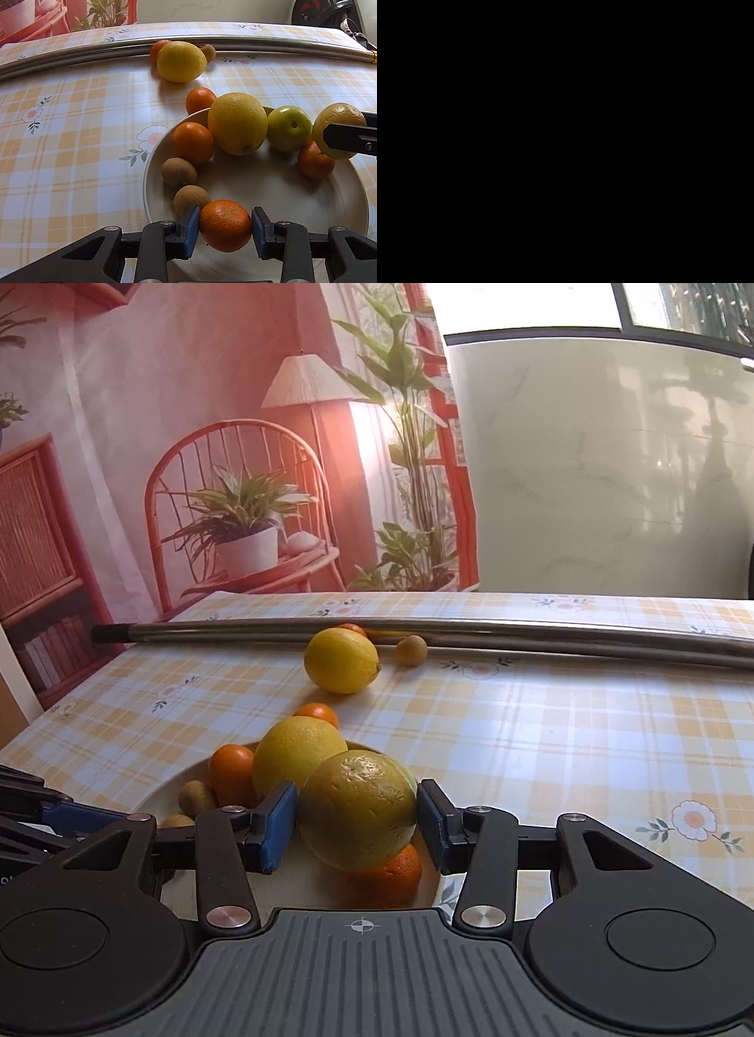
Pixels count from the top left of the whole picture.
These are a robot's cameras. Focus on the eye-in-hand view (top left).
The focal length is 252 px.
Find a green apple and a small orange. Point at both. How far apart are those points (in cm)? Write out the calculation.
Green apple: at (290, 128), depth ≈ 22.8 cm
Small orange: at (194, 142), depth ≈ 20.9 cm
Difference across the image ≈ 8.8 cm
Depth difference = 22.8 − 20.9 = 1.9 cm
Distance = √(difference across the image² + depth difference²) = √(8.8² + 1.9²) = 9.0 cm
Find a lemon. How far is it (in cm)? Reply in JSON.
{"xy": [181, 61], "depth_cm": 28.6}
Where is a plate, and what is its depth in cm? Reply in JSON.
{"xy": [340, 210], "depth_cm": 21.6}
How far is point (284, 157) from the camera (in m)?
0.253
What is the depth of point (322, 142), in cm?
18.3
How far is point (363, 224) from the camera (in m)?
0.187
